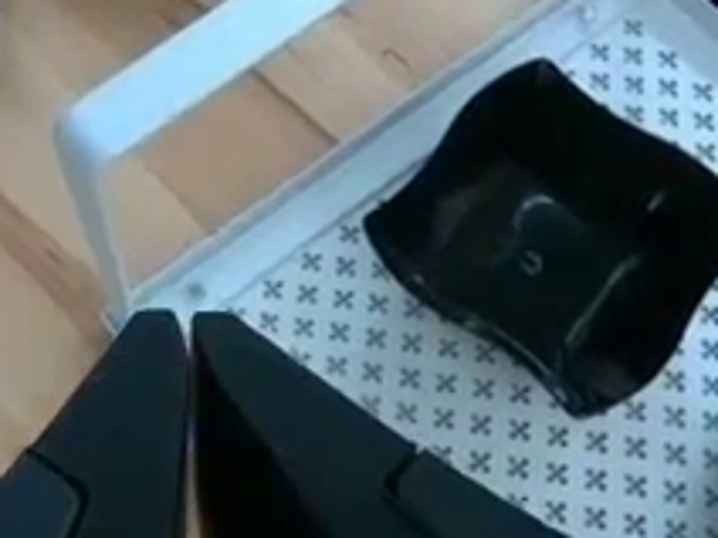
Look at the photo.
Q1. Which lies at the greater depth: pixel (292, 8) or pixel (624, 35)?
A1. Pixel (624, 35).

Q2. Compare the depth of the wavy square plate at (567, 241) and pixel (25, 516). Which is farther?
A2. The wavy square plate at (567, 241).

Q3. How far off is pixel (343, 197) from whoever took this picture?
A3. 14.8 inches.

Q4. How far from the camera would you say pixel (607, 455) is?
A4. 14.2 inches.

